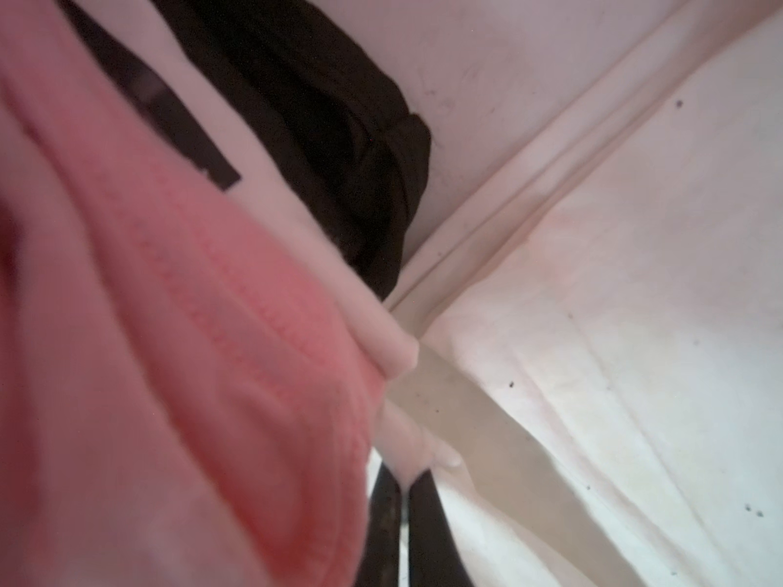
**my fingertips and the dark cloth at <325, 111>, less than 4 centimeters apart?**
No.

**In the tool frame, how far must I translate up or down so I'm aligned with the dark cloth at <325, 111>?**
Up: 8.8 centimeters.

